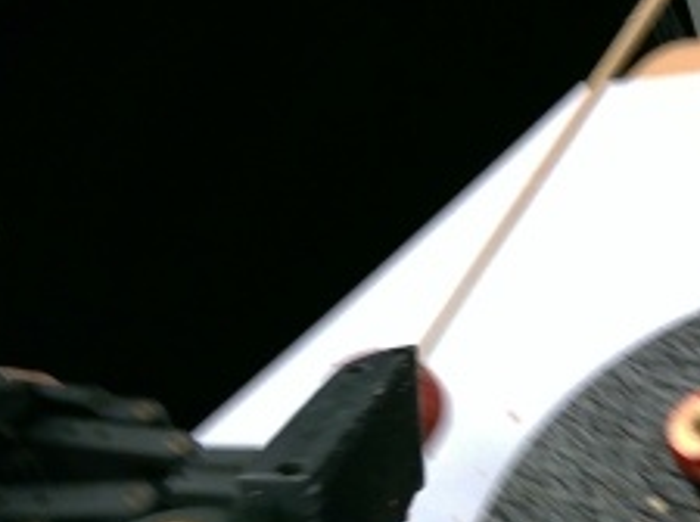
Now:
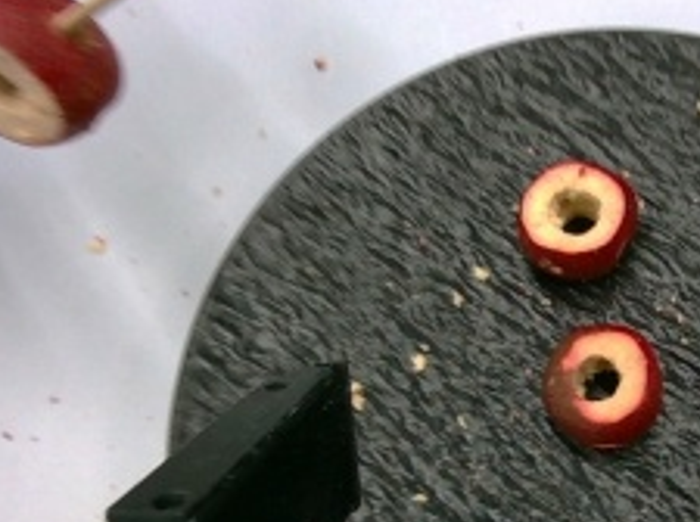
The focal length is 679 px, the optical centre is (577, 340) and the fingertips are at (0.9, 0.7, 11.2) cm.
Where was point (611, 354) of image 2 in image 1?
out of view
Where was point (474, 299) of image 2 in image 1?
out of view
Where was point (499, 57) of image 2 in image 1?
[628, 356]
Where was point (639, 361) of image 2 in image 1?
out of view
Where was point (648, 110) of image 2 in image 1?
out of view
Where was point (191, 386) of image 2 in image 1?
out of view
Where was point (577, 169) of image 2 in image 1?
[698, 396]
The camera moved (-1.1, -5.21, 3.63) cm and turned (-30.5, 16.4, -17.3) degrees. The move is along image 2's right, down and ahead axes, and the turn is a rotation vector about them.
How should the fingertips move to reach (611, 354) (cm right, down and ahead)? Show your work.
In image 1: out of view, so can't triangulate
Depth by eye ≈ 15.7 cm
Right of the camera = (x - centre x) · depth / focal length = (611 - 577) · 15.7 / 679 = 0.8 cm
Down from the camera = (y - centre y) · depth / focal length = (354 - 340) · 15.7 / 679 = 0.3 cm
Offset = (right, down, depth) - fingertips = (0.8, 0.3, 15.7) - (0.9, 0.7, 11.2) = (-0.1, -0.4, 4.5) cm
Between the fingers? no
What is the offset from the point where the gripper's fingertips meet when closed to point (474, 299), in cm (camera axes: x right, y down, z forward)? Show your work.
In image 1: out of view, so can't triangulate
Depth by eye ≈ 18.3 cm
Right of the camera = (x - centre x) · depth / focal length = (474 - 577) · 18.3 / 679 = -2.8 cm
Down from the camera = (y - centre y) · depth / focal length = (299 - 340) · 18.3 / 679 = -1.1 cm
Offset = (right, down, depth) - fingertips = (-2.8, -1.1, 18.3) - (0.9, 0.7, 11.2) = (-3.7, -1.8, 7.1) cm
Between the fingers? no
